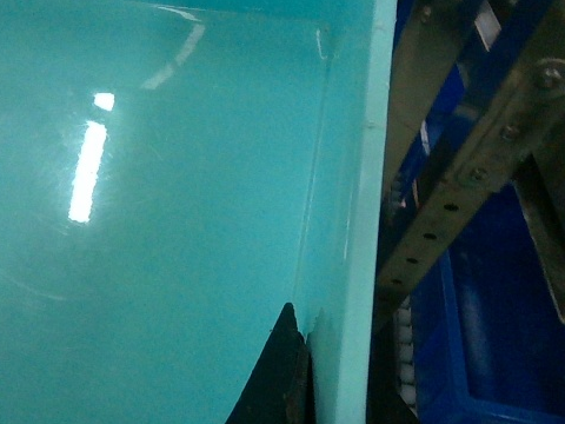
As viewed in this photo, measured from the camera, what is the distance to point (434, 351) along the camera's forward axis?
0.649 metres

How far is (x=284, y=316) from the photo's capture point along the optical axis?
89mm

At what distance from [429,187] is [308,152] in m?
0.278

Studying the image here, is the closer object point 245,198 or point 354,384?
point 354,384

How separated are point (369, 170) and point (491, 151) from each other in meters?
0.324

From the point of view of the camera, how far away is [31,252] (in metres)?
0.172

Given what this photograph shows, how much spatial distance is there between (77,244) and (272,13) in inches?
4.73

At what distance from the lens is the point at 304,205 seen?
174 millimetres

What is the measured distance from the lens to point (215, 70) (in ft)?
0.621

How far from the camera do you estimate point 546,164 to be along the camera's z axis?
1.242 feet

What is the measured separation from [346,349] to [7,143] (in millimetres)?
173

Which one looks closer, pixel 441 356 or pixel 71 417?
pixel 71 417

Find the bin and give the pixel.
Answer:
(90, 211)

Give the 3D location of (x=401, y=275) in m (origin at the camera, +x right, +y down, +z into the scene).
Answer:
(0.147, 0.078, 0.587)

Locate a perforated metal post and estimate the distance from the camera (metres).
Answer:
(490,118), 0.338 metres

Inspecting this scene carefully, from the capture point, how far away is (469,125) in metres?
0.354

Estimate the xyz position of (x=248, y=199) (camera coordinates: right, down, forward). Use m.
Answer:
(-0.013, -0.005, 0.177)

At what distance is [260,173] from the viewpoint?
0.179 meters

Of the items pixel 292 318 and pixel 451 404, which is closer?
pixel 292 318
